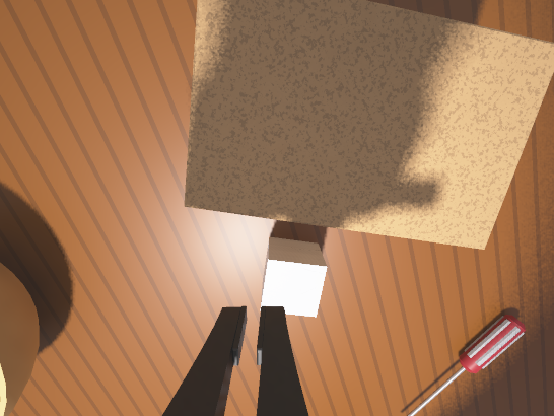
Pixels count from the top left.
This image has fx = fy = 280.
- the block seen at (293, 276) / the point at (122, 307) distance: 13.9 cm
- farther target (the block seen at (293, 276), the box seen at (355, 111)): the block
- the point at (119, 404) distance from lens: 24.0 cm
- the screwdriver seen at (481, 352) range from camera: 21.3 cm
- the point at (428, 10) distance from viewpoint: 16.2 cm
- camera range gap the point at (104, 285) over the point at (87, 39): 4.3 cm
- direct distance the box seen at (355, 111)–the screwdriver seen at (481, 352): 23.5 cm
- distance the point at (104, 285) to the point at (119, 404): 11.4 cm
